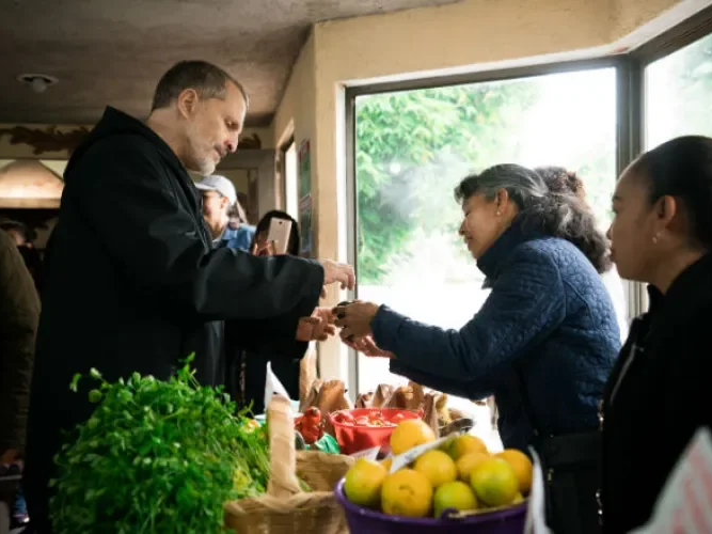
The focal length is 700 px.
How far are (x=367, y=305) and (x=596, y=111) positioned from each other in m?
1.54

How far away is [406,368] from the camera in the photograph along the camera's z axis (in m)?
1.83

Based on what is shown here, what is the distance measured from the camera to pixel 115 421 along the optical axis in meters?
1.06

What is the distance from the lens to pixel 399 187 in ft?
11.4

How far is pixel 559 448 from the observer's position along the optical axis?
1.33 m

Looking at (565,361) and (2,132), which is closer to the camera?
(565,361)

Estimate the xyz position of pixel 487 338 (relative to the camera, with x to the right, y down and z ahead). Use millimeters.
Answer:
(290, 157, 1547)

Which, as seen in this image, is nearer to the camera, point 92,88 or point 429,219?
point 429,219

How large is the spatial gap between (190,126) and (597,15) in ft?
5.54

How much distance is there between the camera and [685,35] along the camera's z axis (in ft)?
7.82

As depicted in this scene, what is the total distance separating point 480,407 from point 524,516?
5.78 feet

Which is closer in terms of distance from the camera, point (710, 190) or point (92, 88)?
point (710, 190)

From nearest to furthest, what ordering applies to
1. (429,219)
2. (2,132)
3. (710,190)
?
(710,190)
(429,219)
(2,132)

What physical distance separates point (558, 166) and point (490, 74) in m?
1.20

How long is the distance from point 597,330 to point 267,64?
2951mm

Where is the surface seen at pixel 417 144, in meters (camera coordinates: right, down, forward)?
(0.30, -0.59, 3.41)

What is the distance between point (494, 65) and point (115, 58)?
2.17 meters

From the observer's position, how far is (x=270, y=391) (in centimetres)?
250

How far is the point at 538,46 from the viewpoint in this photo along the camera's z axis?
2838mm

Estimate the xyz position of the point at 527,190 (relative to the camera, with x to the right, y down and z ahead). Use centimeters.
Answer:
(45, -20, 182)

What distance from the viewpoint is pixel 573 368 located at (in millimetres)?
1557

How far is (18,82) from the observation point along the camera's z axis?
450 centimetres

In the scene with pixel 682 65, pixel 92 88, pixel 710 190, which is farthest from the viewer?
pixel 92 88
